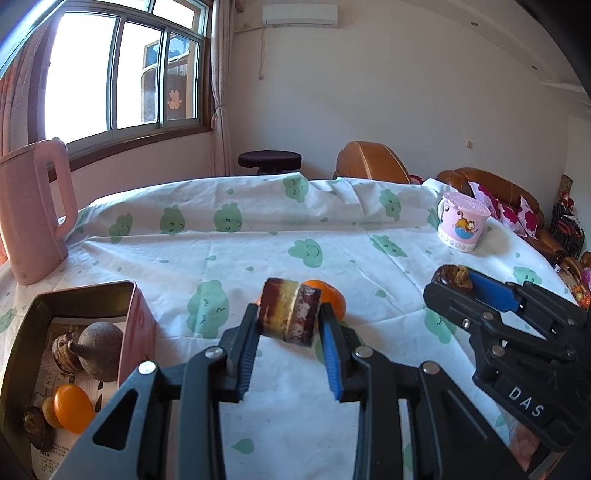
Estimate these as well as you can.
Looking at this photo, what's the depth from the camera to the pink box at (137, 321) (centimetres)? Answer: 13.8
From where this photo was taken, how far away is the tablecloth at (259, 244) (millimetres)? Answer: 306
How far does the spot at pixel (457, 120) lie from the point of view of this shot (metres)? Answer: 1.715
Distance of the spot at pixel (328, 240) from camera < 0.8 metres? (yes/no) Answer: yes
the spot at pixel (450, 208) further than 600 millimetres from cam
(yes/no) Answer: no
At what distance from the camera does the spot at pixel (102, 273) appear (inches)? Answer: 8.9
